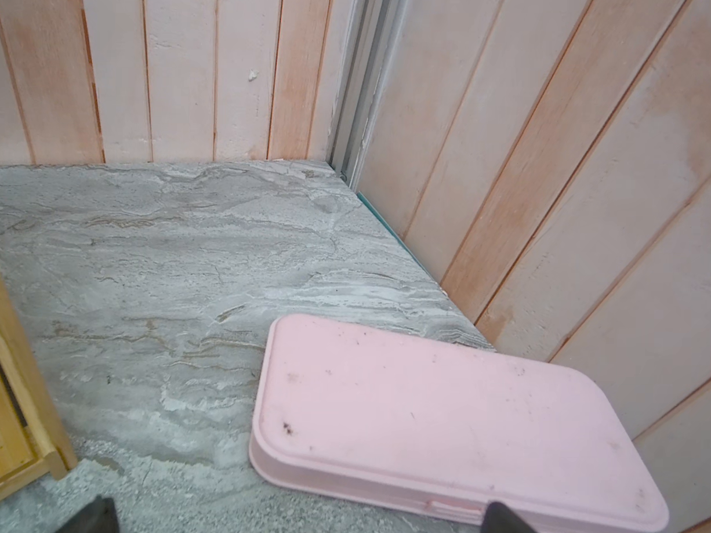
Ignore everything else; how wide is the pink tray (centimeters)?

It's about 9.3 cm across.

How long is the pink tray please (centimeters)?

That's around 20.6 cm.

